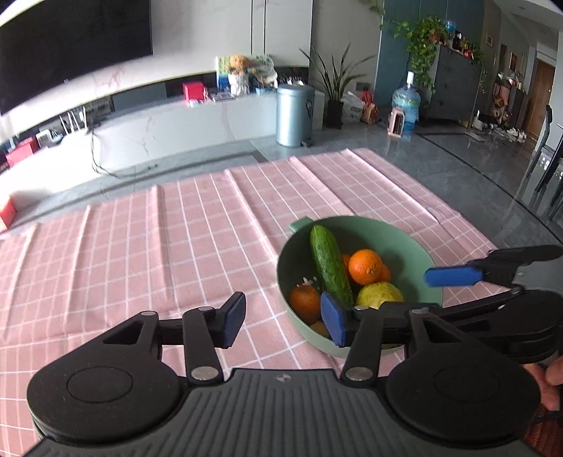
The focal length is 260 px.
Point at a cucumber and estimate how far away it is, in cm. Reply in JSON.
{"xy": [329, 262], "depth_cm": 30.6}
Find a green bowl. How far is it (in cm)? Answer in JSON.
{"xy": [407, 261], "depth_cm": 32.7}
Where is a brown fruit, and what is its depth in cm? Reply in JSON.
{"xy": [303, 297], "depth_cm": 28.6}
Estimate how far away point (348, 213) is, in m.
0.48
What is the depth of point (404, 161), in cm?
164.1
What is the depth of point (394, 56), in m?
1.99
